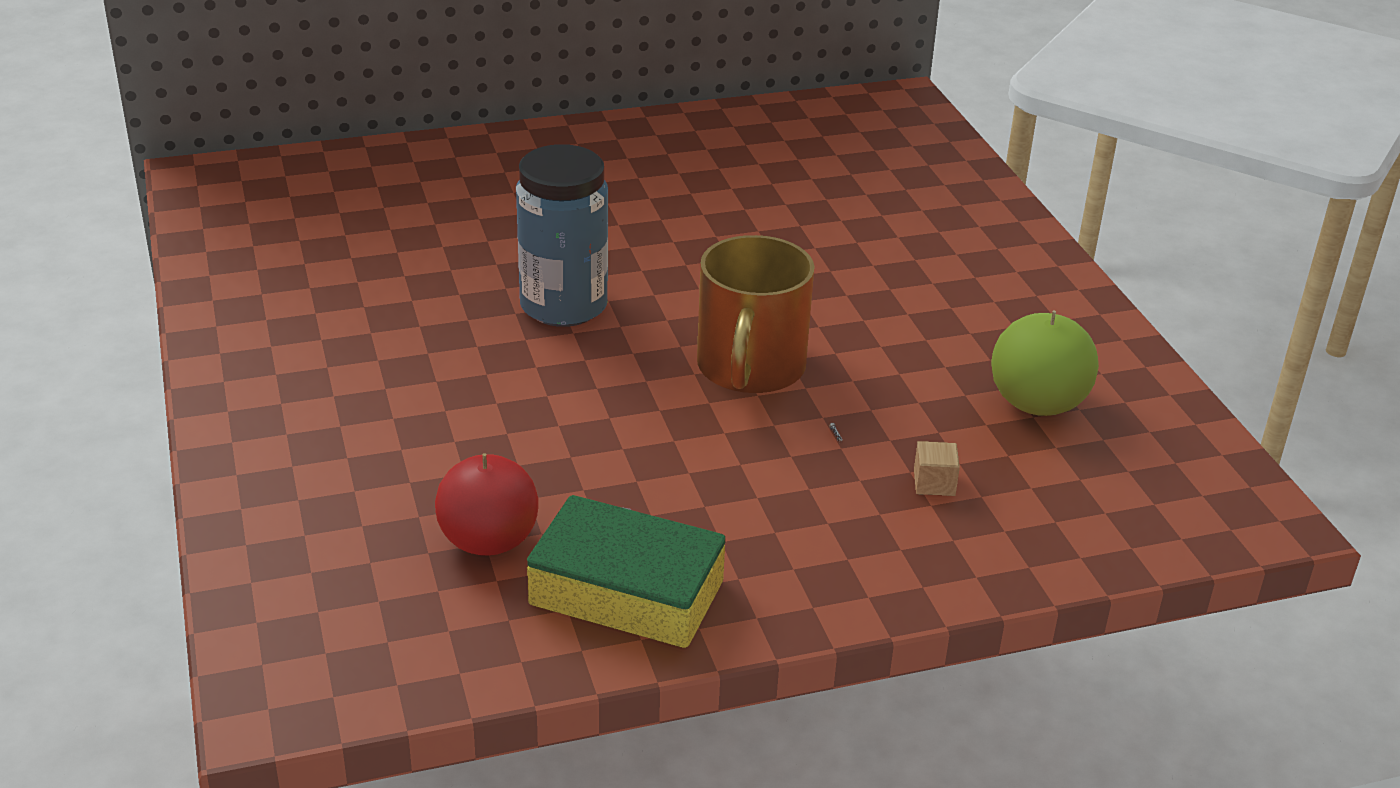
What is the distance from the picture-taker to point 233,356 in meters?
1.24

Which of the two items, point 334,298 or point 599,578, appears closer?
point 599,578

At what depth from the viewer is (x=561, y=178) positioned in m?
1.21

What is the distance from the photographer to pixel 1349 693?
1905 mm

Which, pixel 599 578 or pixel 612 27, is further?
pixel 612 27

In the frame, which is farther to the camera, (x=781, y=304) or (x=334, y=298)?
(x=334, y=298)

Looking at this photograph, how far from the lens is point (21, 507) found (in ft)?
6.84

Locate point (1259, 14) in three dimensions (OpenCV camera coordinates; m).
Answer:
(0.728, -0.494, 2.255)

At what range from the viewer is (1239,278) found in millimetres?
2602

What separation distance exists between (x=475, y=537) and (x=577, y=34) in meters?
0.64

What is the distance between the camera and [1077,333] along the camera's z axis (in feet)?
3.88

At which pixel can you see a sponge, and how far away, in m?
(626, 570), 1.012 m

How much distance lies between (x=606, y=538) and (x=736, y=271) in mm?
289

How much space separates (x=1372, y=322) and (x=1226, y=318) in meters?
0.21

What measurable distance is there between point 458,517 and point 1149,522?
17.46 inches

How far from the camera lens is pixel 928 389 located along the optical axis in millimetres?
1233

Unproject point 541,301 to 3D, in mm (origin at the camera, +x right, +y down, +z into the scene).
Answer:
(-116, -68, 1266)

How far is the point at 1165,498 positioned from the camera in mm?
1142

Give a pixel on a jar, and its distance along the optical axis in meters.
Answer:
(562,235), 1.229 meters
